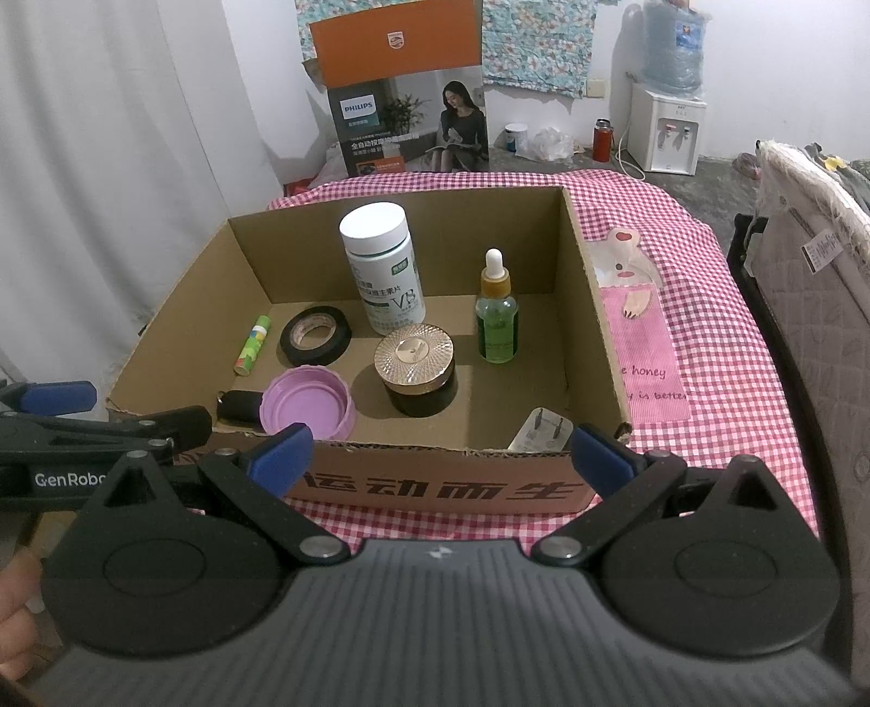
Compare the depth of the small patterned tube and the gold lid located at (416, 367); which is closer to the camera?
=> the gold lid
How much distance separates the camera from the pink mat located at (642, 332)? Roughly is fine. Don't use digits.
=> thirteen inches
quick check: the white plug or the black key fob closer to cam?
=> the white plug
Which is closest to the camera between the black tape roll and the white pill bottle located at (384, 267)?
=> the white pill bottle
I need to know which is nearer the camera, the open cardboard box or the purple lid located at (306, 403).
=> the open cardboard box
